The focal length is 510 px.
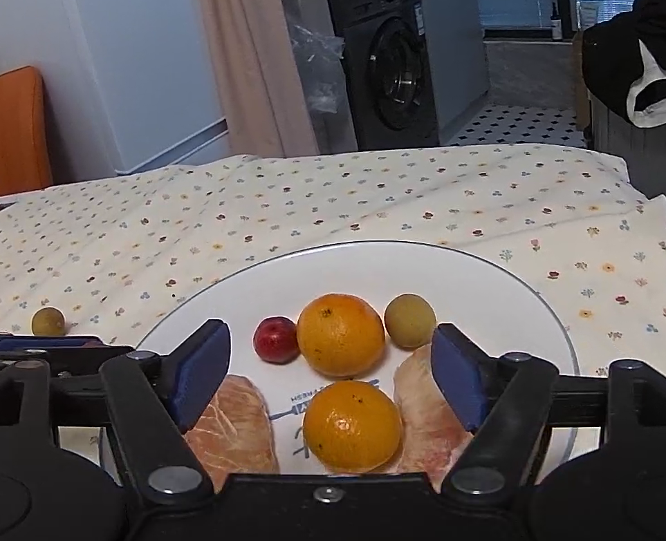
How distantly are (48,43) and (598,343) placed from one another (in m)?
1.208

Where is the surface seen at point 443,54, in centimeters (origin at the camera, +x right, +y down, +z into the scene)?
(49.9, -95.5, 212.1)

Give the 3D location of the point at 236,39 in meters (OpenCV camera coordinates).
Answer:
(-0.243, -0.576, 1.186)

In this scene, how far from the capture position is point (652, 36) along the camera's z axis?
2.680ft

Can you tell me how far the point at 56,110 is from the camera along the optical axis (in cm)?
108.4

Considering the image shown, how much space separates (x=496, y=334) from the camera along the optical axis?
234mm

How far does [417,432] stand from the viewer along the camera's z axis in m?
0.200

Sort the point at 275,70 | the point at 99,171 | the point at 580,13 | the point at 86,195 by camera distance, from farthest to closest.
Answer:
the point at 580,13
the point at 275,70
the point at 99,171
the point at 86,195

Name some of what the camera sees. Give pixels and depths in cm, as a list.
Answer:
- plate [498, 308]: 23.9 cm
- orange [352, 426]: 19.5 cm

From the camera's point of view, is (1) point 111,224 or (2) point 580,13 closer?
(1) point 111,224

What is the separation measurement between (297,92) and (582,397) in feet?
4.447

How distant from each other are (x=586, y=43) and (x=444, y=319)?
96.6 centimetres

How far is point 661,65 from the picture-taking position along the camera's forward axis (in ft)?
2.688

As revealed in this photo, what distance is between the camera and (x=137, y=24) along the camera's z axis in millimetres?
994

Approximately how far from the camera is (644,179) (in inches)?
38.87

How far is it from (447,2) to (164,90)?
1.572 metres

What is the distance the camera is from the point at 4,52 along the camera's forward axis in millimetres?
1110

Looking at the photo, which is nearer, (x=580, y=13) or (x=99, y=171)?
(x=99, y=171)
